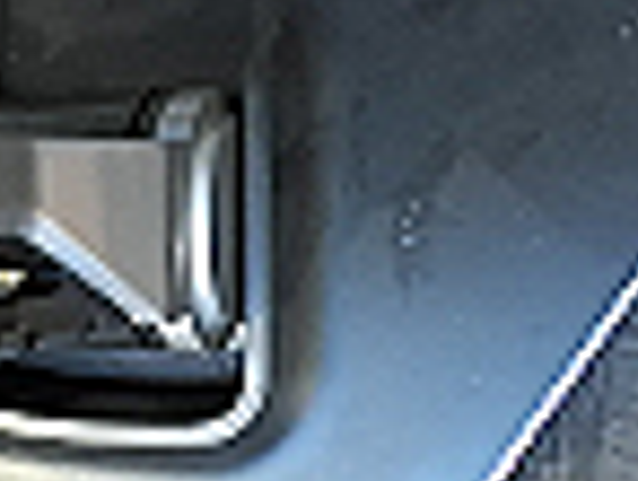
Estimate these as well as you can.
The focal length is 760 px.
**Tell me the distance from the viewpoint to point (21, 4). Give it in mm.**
453mm

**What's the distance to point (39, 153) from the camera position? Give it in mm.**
233mm

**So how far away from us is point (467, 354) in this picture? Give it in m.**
0.378m

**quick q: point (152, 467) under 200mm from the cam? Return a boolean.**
false

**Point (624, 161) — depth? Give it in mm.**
368mm

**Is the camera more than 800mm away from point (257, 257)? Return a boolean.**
false

